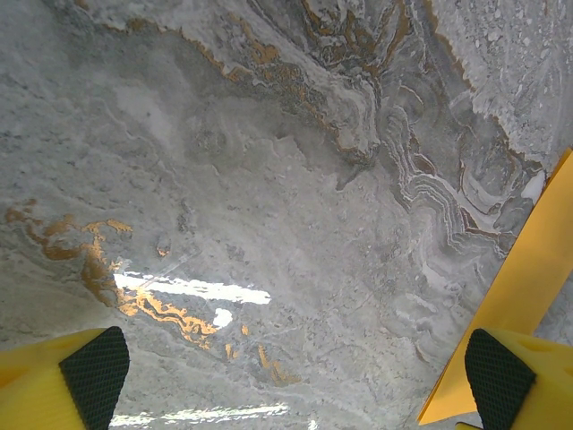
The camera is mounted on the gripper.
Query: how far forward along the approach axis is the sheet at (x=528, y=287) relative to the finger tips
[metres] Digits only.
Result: 0.123
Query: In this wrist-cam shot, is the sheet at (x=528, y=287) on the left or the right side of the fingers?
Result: right
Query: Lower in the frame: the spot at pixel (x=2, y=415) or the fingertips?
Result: the spot at pixel (x=2, y=415)
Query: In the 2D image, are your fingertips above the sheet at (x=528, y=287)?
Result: no
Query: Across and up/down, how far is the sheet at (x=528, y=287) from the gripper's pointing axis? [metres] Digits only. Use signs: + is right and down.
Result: 0.157, 0.072
